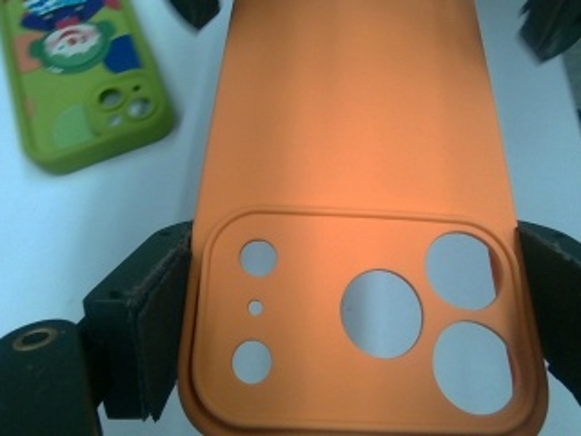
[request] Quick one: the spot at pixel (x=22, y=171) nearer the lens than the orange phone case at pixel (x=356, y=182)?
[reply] No
